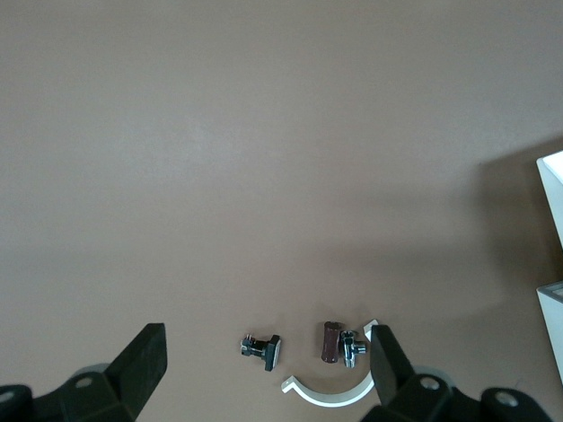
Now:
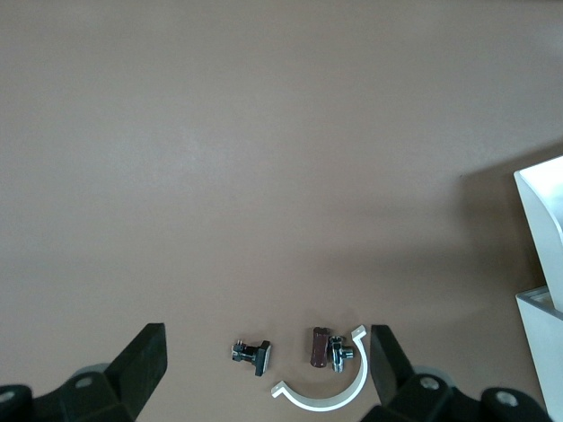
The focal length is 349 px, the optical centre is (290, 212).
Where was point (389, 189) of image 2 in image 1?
[403, 178]
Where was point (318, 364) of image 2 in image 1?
[329, 360]
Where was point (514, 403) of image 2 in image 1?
on the gripper
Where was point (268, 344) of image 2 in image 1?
[277, 338]
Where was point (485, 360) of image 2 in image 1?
[503, 356]
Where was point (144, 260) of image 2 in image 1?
[150, 254]
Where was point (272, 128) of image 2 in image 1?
[280, 116]
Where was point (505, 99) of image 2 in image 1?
[529, 81]
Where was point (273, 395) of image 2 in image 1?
[283, 390]
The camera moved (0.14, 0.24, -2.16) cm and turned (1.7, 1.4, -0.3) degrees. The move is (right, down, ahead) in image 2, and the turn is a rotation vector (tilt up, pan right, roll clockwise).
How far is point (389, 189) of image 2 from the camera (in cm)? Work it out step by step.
In image 1: (403, 178)
Lens distortion: small
Without the rotation = (403, 178) rotated by (-1.7, -1.4, 0.3) degrees = (394, 189)
Disparity in x = 394 - 389 = 5 px, too small to triangulate
Depth by eye ~ 58.8 cm
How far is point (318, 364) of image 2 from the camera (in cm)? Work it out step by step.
In image 1: (329, 360)
Lens distortion: small
Without the rotation = (329, 360) rotated by (-1.7, -1.4, 0.3) degrees = (320, 372)
Disparity in y = 372 - 364 = 8 px, too small to triangulate
Depth by eye ~ 58.7 cm
